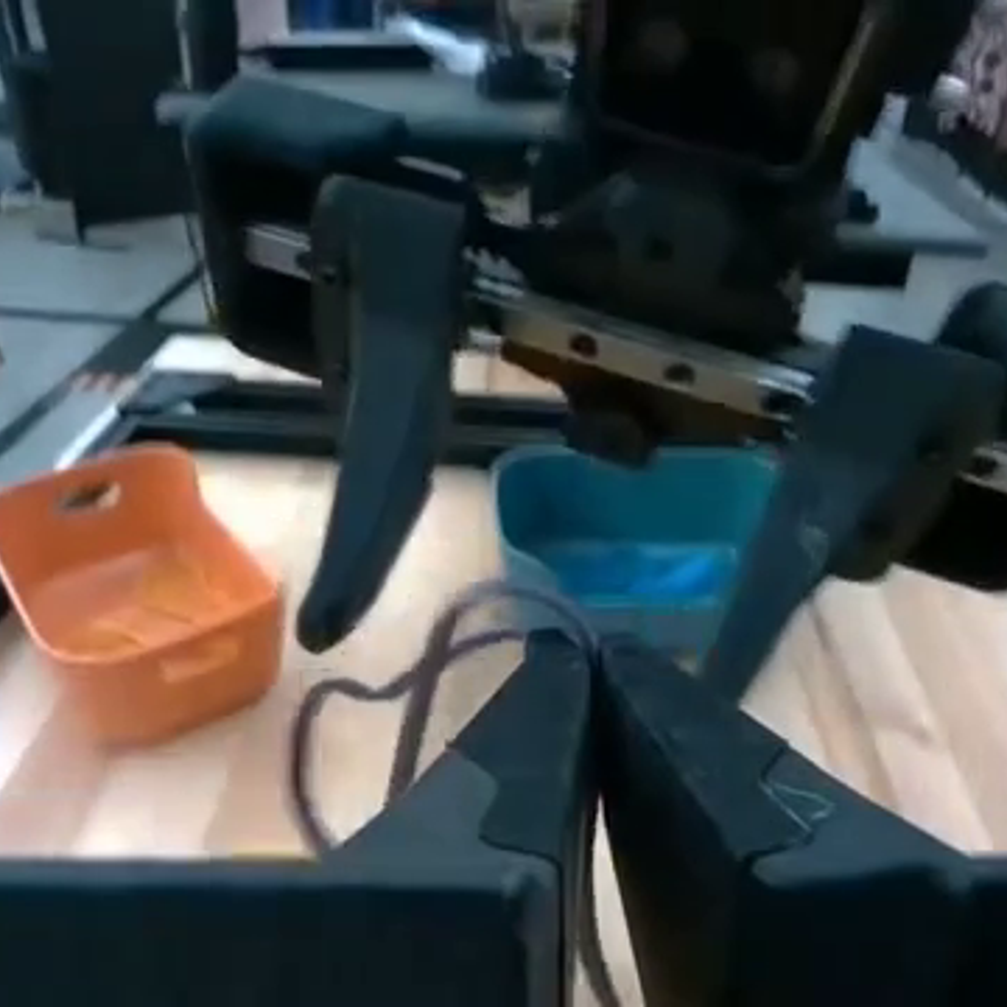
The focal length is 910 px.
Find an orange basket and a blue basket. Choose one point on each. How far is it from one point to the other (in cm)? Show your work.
Orange basket: pixel (144, 591), depth ≈ 45.9 cm
Blue basket: pixel (627, 535), depth ≈ 50.2 cm
Difference across the image ≈ 25.2 cm
Depth difference = 50.2 - 45.9 = 4.3 cm
Total distance = sqrt(difference across the image^2 + depth difference^2) = sqrt(25.2^2 + 4.3^2) = 25.6 cm
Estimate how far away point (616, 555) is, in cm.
49.7
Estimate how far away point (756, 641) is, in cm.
13.4
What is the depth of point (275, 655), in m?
0.399
